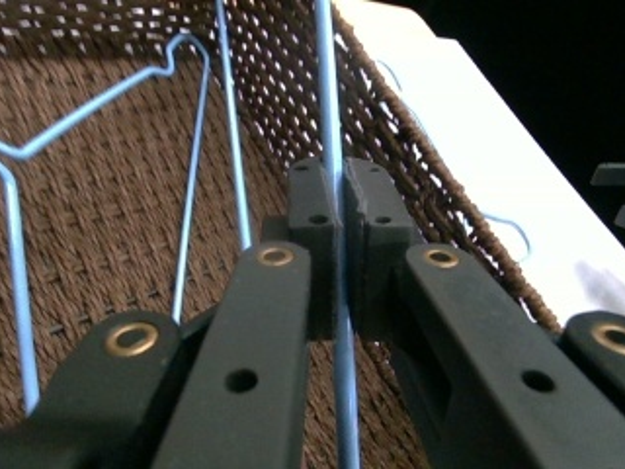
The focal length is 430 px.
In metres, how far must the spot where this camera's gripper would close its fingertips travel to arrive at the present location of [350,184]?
0.01

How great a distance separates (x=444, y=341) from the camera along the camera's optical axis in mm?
64

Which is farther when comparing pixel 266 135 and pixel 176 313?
pixel 266 135

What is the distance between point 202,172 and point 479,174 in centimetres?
36.3

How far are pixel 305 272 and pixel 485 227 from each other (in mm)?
170

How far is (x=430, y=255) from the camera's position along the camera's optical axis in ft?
0.26

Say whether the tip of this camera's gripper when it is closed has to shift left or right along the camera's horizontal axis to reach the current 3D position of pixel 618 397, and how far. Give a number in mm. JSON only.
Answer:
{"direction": "right", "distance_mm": 36}

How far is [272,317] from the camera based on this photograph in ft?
0.21

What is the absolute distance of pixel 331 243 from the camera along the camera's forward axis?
0.292ft

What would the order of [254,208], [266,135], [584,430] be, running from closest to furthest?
1. [584,430]
2. [254,208]
3. [266,135]

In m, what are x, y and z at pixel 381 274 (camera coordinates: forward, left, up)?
(0.088, -0.014, -0.008)

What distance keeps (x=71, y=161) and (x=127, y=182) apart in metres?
0.03

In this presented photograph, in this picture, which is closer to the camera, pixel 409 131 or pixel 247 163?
pixel 409 131

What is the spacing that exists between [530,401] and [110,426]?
0.05 m

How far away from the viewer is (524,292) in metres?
0.21

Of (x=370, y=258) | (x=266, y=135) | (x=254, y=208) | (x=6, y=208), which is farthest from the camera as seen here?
(x=266, y=135)

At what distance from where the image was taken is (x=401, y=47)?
1.950ft

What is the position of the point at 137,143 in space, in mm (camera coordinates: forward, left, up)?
(275, 114, 59)

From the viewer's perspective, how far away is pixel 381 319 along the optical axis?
92mm

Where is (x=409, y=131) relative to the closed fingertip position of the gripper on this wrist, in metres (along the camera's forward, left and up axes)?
(0.127, -0.050, 0.052)

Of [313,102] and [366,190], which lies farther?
[313,102]

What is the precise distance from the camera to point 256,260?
7.7 centimetres

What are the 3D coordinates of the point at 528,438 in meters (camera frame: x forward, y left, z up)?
(0.045, -0.023, -0.022)

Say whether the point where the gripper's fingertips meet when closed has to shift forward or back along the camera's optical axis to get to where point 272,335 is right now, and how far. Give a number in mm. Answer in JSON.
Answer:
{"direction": "back", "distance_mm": 48}

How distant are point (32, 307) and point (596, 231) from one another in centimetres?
69.4

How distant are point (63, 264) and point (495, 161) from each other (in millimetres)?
519

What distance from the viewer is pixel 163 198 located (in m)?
0.26
